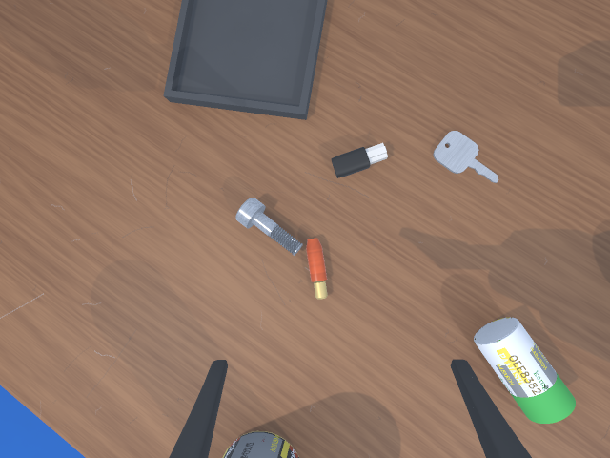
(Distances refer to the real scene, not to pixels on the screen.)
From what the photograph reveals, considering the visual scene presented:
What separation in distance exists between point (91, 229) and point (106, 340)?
95mm

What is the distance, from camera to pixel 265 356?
0.266 metres

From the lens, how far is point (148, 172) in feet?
0.937

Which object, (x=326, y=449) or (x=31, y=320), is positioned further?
(x=31, y=320)

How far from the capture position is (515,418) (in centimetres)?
24.5

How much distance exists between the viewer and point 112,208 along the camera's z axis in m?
0.287

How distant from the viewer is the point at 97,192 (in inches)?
11.38

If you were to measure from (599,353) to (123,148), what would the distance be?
41.0cm

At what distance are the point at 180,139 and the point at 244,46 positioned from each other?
0.096m

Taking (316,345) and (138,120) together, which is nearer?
(316,345)

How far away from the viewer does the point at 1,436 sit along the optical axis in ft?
1.688

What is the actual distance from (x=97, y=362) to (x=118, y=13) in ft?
1.003

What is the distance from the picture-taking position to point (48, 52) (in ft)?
0.992

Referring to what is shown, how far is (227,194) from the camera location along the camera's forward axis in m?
0.278

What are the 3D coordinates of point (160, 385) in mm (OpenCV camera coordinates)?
(-119, 128, 273)

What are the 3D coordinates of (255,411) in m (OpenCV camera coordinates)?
(-0.039, 0.145, 0.264)
